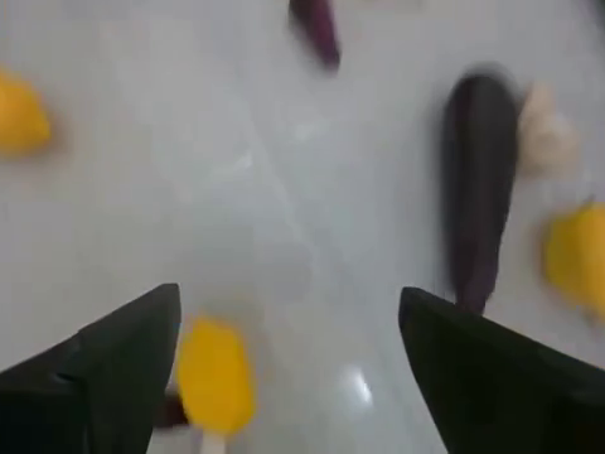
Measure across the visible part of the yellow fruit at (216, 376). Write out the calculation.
Real size ≈ 4.2 cm
Endpoints: (179, 385), (249, 369)
Apparent size = √((249 − 179)² + (385 − 369)²) = 72 px
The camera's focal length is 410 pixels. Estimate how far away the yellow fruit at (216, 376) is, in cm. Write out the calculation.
Depth = focal length × real size ÷ apparent size = 410 × 4.2 ÷ 72 = 23.9 cm
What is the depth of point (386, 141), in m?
0.281
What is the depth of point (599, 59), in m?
0.291
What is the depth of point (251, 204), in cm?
27.5
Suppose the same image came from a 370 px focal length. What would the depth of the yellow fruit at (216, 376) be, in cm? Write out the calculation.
Depth = focal length × real size ÷ apparent size = 370 × 4.2 ÷ 72 = 21.6 cm
